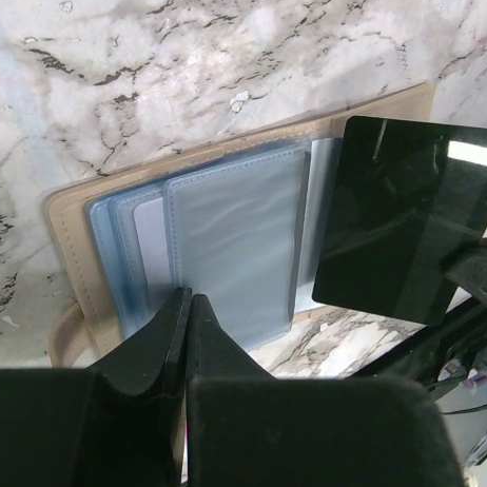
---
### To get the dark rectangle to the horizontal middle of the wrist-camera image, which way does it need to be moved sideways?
Left.

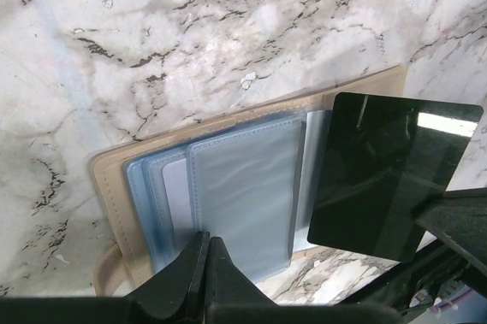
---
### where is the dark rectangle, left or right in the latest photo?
Right.

